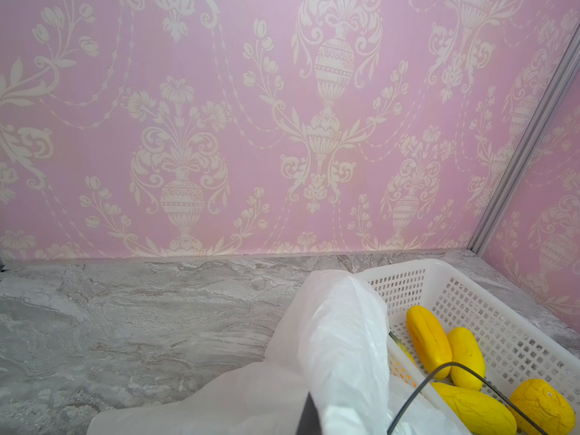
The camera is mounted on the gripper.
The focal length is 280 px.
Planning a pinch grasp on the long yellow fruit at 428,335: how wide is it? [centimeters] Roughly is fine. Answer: 5 cm
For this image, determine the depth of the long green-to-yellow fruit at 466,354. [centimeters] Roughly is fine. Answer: 44 cm
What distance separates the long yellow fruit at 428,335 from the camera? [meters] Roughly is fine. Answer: 0.47 m
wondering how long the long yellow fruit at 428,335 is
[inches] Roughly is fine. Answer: 4 in
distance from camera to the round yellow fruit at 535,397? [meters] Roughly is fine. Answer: 0.39 m
